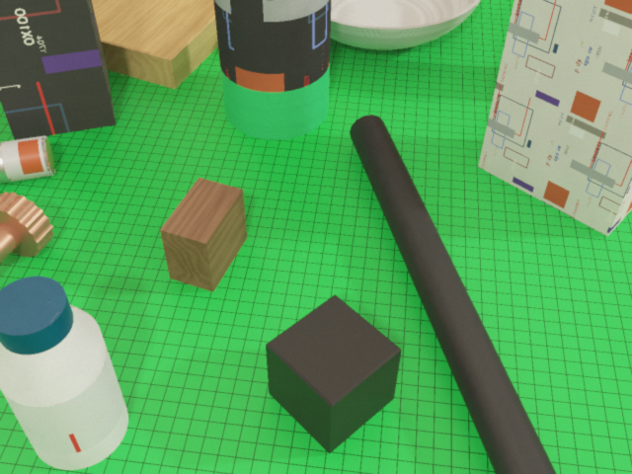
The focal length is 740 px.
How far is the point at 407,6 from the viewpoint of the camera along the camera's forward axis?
2.090ft

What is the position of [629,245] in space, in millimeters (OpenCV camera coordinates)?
(190, 5, 449)

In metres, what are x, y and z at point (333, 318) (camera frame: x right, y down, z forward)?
(0.008, 0.039, 0.353)

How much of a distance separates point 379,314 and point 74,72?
0.848 ft

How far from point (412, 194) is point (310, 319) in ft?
0.415

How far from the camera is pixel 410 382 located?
38.1 cm

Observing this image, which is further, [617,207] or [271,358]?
[617,207]

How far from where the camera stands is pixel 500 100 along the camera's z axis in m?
0.454

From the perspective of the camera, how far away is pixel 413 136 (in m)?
0.520

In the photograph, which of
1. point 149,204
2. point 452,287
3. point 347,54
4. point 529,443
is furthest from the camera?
point 347,54

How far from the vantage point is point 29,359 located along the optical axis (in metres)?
0.294

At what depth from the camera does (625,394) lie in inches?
14.85

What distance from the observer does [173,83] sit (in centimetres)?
55.4

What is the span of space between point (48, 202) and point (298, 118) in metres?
0.173

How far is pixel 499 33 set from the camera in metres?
0.616

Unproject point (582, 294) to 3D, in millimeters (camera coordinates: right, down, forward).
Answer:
(152, 33, 422)

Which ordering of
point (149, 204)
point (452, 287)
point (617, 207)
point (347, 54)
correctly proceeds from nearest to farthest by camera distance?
point (452, 287) < point (617, 207) < point (149, 204) < point (347, 54)

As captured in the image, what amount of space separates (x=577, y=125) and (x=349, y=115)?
0.170 m

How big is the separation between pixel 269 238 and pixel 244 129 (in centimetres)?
10.4

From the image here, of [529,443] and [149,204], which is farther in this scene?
[149,204]

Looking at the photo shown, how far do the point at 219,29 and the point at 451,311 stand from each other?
23.7 cm

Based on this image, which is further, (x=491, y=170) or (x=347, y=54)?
(x=347, y=54)

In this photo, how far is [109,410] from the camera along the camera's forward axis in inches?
13.20
